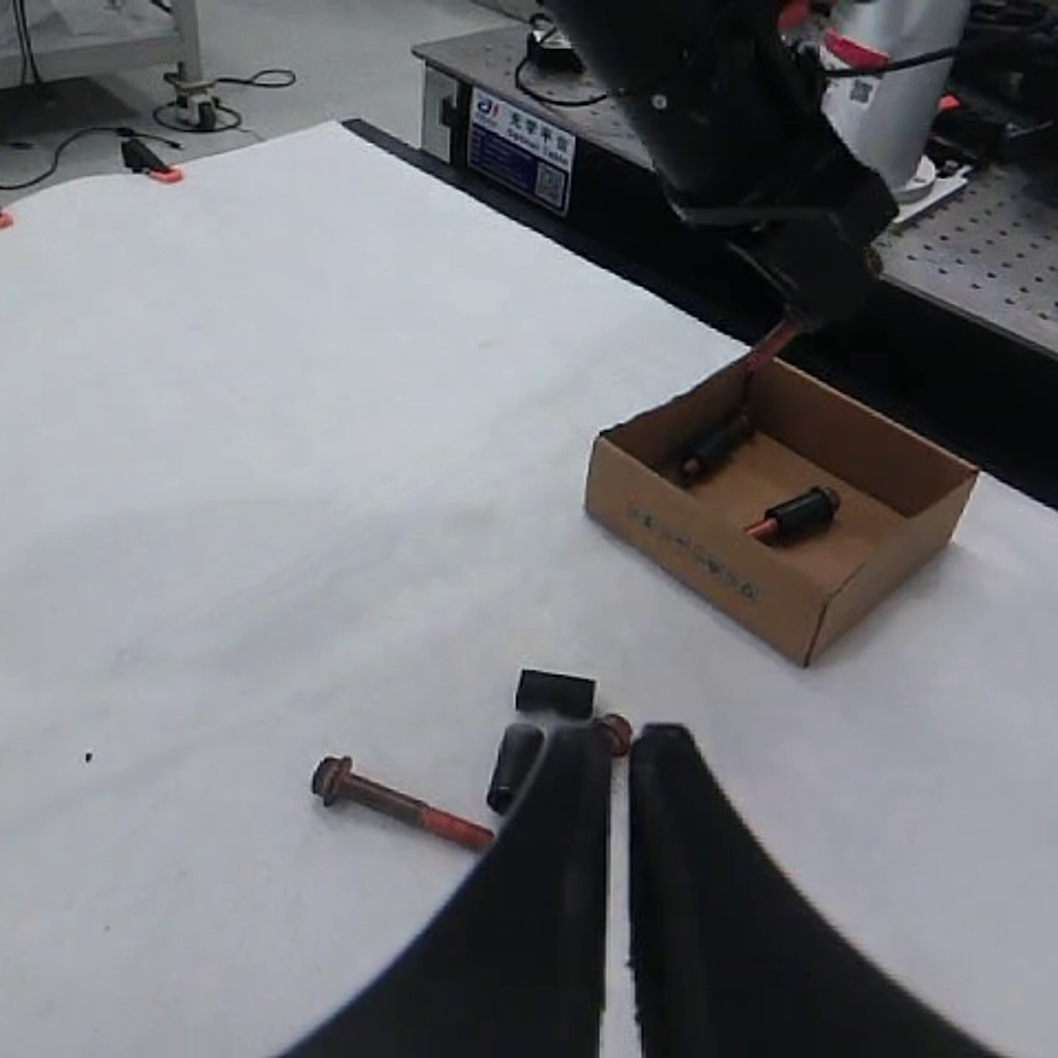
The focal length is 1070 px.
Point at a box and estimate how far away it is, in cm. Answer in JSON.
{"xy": [799, 594], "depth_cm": 50.2}
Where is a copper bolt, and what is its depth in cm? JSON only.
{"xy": [333, 781], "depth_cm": 42.1}
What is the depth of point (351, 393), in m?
0.635
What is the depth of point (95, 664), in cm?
46.4
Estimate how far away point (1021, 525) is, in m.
0.627
